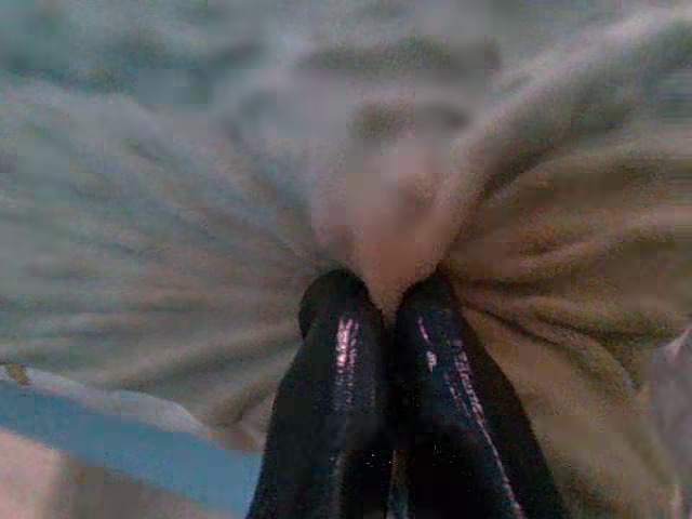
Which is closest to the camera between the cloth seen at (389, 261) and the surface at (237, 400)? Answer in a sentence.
The cloth seen at (389, 261) is nearer.
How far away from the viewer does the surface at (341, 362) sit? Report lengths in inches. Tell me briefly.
Somewhere near 2.5 inches.
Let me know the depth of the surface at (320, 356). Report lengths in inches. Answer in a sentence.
The camera is 2.6 inches from the surface at (320, 356).
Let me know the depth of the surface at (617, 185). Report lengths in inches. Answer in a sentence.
Its depth is about 3.6 inches.
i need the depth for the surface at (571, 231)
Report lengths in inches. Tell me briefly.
About 3.7 inches.
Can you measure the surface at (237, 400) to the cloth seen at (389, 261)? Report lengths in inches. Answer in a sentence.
It's about 2.2 inches.
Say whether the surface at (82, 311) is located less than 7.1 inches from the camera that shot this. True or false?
true
